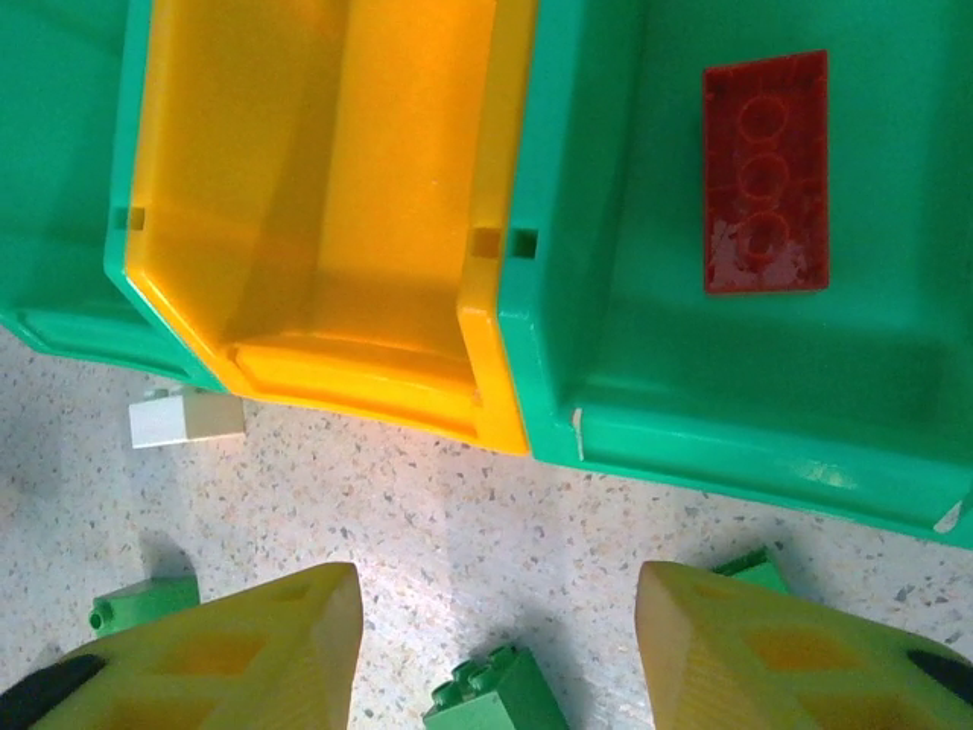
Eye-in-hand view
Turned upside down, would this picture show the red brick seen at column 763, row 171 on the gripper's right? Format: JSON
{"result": "no"}
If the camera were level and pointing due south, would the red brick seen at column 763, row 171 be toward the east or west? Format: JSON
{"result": "west"}
